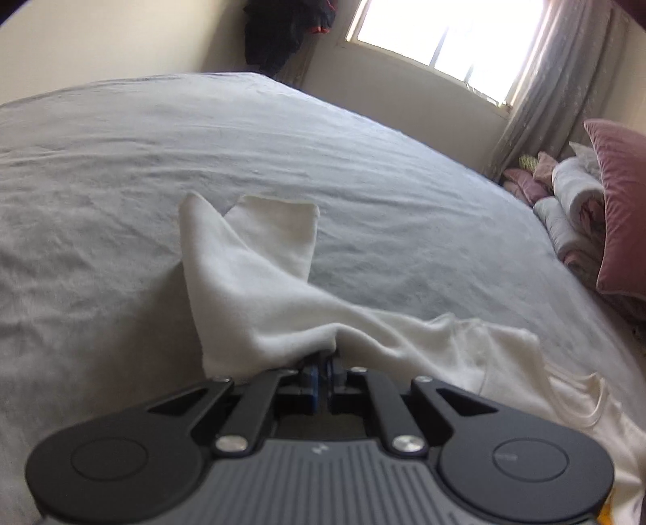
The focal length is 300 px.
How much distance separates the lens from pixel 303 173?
397 millimetres

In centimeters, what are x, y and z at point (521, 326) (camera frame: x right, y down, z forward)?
(23.7, 5.0, 29.6)

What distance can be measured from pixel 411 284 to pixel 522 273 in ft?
0.984

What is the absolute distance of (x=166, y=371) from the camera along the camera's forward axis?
13.8cm

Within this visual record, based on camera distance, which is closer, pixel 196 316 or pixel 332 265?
pixel 196 316

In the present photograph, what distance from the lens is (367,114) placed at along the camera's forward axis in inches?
82.23

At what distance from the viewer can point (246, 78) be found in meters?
1.106

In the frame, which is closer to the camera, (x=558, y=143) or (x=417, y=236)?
(x=417, y=236)

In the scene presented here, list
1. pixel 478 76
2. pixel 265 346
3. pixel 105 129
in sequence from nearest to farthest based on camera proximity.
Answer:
pixel 265 346 < pixel 105 129 < pixel 478 76

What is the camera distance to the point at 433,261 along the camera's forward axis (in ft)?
1.082

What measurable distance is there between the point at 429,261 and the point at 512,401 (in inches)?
7.21

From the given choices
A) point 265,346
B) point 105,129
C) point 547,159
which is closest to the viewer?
point 265,346

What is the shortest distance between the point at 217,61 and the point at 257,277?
229.6 centimetres

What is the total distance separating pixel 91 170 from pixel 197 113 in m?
0.339

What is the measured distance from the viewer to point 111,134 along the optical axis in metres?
0.329

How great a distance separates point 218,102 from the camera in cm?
63.7

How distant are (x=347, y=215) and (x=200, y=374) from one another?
25.4 cm

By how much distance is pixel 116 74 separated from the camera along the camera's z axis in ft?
3.451

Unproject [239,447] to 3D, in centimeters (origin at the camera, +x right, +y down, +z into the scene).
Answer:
(-1.8, 3.6, 5.8)

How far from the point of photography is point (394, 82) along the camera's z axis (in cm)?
188.8

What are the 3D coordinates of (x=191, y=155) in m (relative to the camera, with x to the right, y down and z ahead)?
(-0.165, -0.165, 0.336)

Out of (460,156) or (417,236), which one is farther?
(460,156)

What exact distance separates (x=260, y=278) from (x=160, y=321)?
0.067 metres
